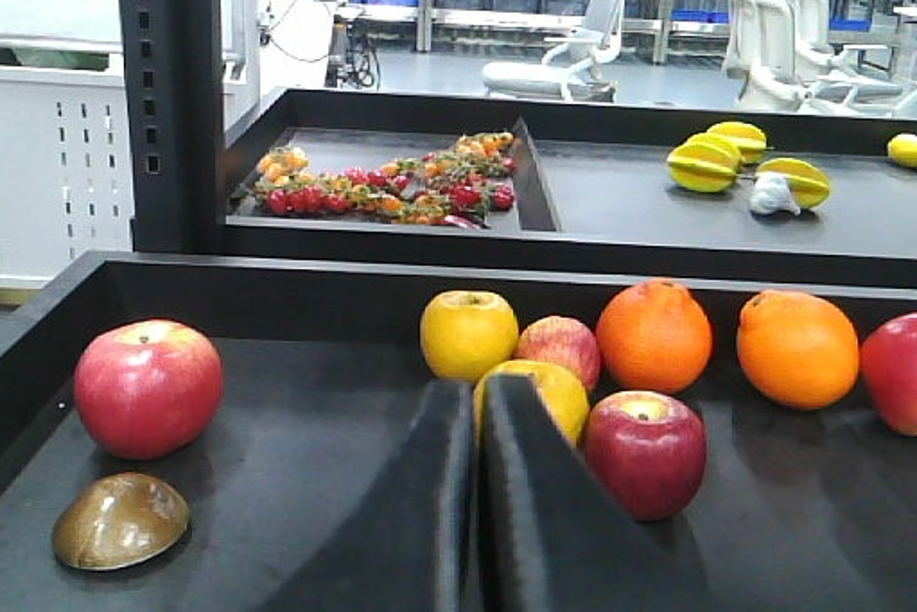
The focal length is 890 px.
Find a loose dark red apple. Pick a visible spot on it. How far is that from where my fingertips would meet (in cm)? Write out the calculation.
Where the fingertips would meet: at (478, 434), depth ≈ 12.0 cm
Loose dark red apple: at (646, 451), depth ≈ 54.8 cm
Forward = object depth − fingertip depth = 54.8 − 12.0 = 42.8 cm
Right of the fingertips ≈ 10.4 cm
Down from the fingertips ≈ 11.7 cm
Straight-line distance = √(forward² + right² + down²) = √(42.8² + 10.4² + 11.7²) = 45.6 cm
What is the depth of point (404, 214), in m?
1.053
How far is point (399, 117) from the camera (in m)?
1.511
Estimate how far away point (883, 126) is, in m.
1.550
